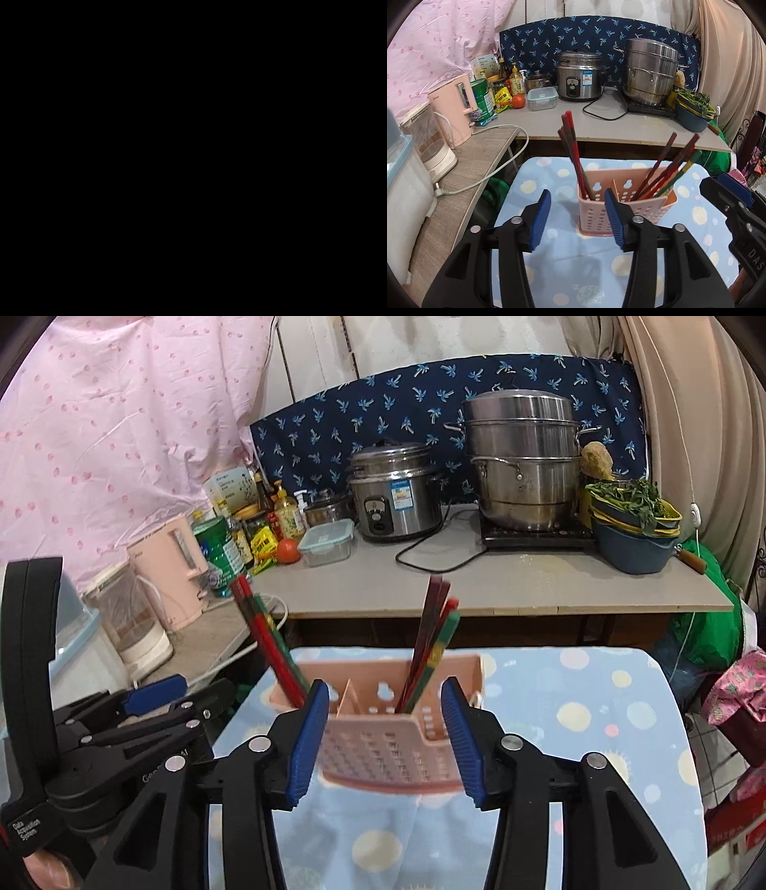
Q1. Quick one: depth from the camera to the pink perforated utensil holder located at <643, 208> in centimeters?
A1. 19.7 centimeters

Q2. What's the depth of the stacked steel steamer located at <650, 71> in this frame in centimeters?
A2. 49.3 centimeters

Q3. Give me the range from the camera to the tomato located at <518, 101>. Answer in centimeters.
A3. 66.8 centimeters

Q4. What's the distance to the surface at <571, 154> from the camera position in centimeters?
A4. 19.0 centimeters

